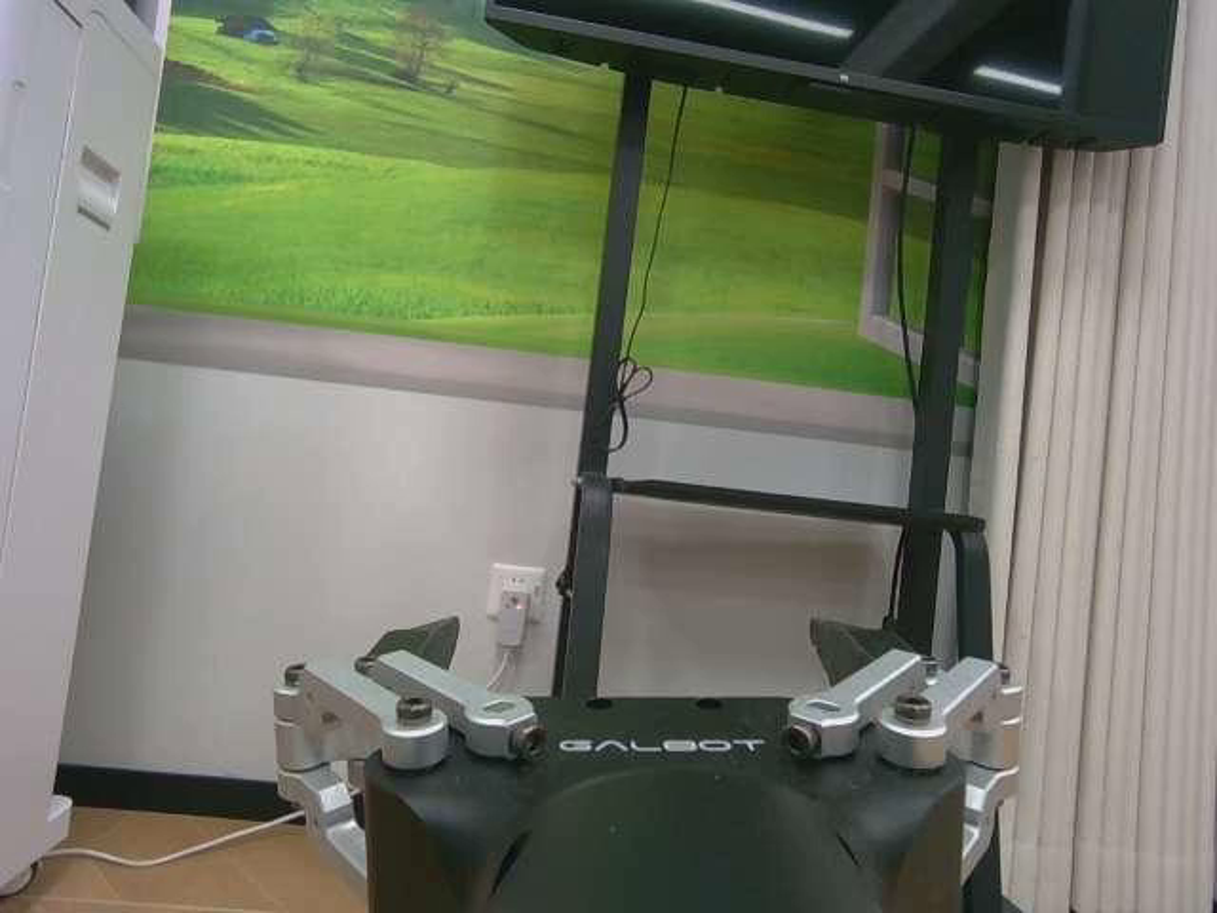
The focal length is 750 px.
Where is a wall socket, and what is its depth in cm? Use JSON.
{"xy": [508, 579], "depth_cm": 118.0}
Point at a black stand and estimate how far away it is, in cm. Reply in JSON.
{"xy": [584, 579], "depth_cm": 92.1}
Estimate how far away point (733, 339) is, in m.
1.221
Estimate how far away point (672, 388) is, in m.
1.213
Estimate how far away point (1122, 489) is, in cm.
110.8
